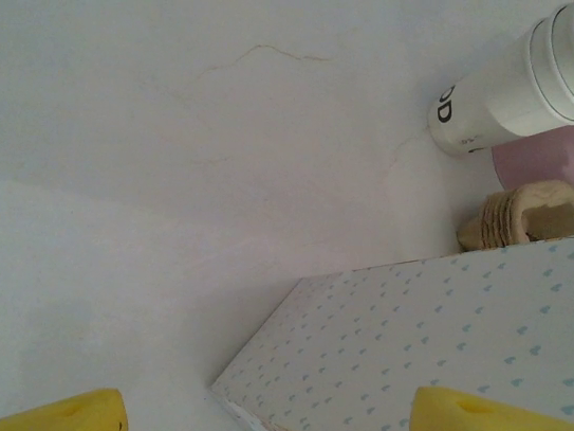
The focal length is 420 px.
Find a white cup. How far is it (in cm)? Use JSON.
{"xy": [497, 106], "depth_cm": 34.1}
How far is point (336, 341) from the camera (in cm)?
21.1
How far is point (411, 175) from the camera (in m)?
0.39
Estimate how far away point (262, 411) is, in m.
0.21
